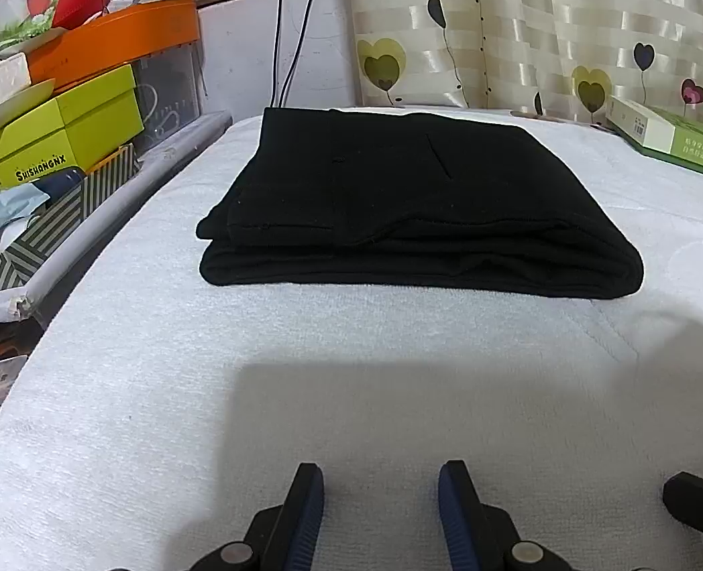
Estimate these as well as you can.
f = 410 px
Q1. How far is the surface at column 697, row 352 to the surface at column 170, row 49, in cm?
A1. As the crow flies, the surface at column 697, row 352 to the surface at column 170, row 49 is 66.4 cm.

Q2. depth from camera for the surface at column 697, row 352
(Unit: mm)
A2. Looking through the camera, the surface at column 697, row 352 is about 145 mm away.

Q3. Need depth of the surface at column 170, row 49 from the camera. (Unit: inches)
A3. The z-distance from the camera to the surface at column 170, row 49 is 19.2 in.

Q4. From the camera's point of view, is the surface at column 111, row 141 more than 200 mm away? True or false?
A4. True

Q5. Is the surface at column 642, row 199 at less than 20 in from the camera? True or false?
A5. True

